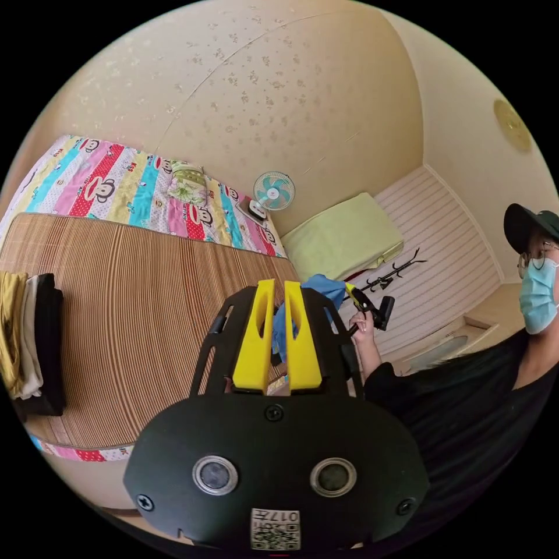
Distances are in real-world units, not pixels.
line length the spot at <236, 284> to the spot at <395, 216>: 235.9 centimetres
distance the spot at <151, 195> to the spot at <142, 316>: 63.2 centimetres
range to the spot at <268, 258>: 110.6 centimetres
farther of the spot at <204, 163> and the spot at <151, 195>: the spot at <204, 163>
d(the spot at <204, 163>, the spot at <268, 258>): 89.6 centimetres
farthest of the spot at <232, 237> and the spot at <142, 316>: the spot at <232, 237>
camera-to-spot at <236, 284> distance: 77.1 centimetres
